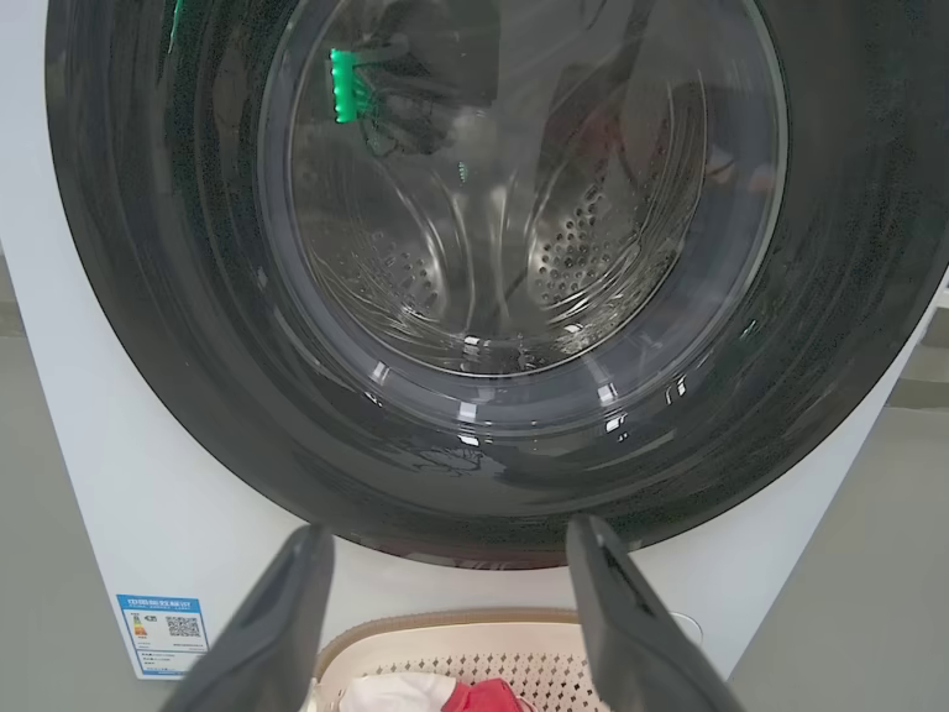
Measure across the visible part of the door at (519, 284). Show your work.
Actual size ≈ 46.6 cm
Opposite edges: (90, 284), (939, 284)
Size in the image = 939 - 90 = 849 px
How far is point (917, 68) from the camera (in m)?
0.279
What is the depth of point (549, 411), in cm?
42.5
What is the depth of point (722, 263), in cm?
36.8
